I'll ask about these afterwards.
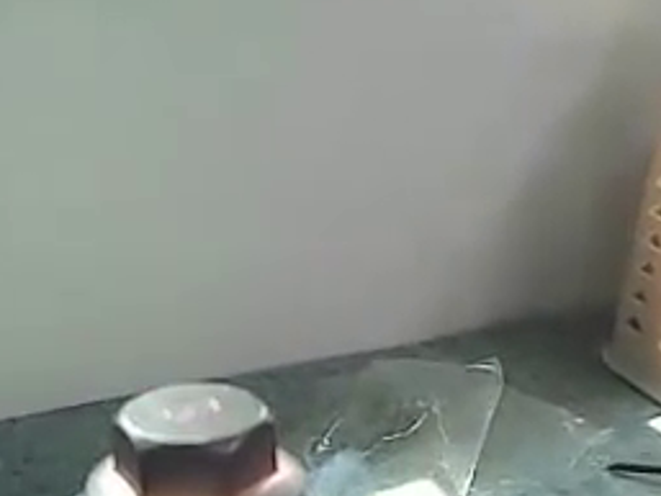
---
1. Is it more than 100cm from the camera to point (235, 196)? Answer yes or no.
No.
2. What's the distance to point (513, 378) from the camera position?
62.6cm.
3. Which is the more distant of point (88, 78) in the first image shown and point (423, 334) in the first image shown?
Point (423, 334) in the first image shown.
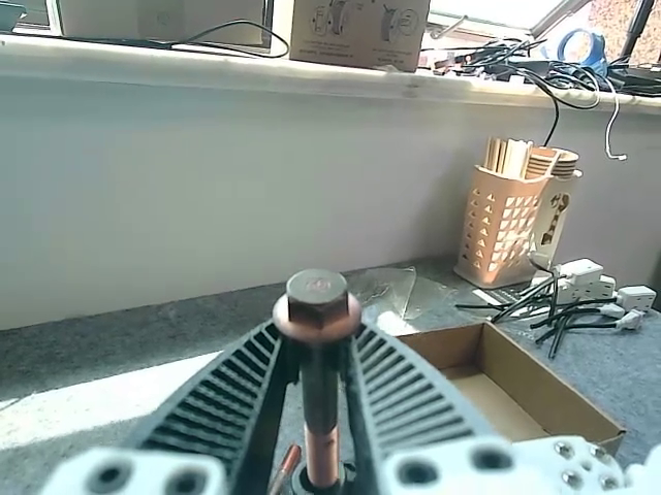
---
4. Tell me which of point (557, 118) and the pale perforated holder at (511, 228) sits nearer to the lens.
The pale perforated holder at (511, 228).
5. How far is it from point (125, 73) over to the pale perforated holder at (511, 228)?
49.1cm.
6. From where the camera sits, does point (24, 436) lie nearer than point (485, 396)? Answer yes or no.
Yes.
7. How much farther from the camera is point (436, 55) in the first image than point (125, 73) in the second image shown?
17.9cm.
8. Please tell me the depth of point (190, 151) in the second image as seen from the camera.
48.4cm.
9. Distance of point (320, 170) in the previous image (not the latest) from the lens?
57.1cm.
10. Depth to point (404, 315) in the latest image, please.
54.9cm.
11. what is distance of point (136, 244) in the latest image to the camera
49.4cm.
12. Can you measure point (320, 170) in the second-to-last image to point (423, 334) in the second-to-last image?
13.4cm.
